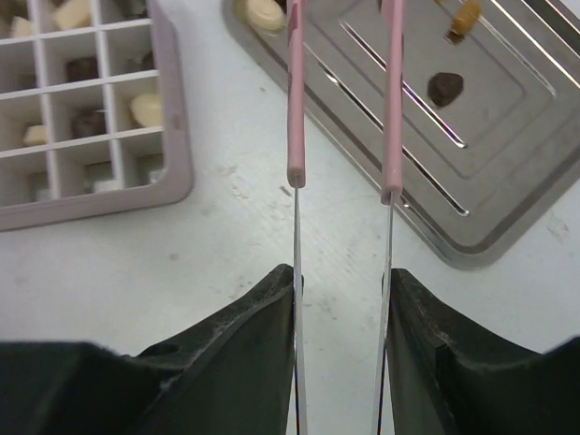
### Facing the same way as the lens, would the dark chunk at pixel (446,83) be off to your right or left?
Right.

### From the wrist camera's view, if the gripper slides left, is it moving toward or away from the dark chunk?
Away from.

